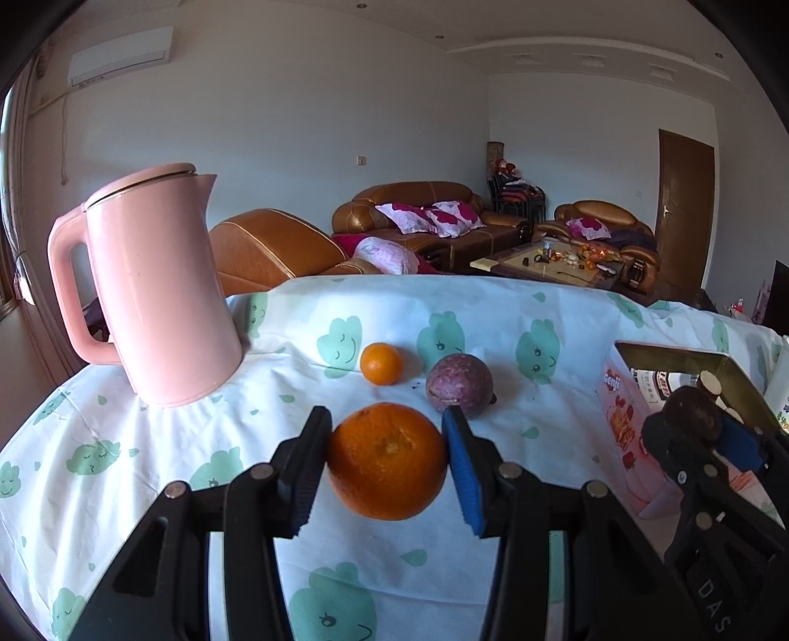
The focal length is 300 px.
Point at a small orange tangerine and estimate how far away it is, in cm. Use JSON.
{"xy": [380, 364], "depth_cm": 24.7}
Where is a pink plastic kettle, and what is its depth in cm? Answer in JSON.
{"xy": [158, 291], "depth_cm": 19.8}
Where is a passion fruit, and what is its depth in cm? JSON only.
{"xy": [458, 383], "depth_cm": 20.6}
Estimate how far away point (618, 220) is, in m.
2.628
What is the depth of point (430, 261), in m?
2.077
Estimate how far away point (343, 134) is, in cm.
223.0
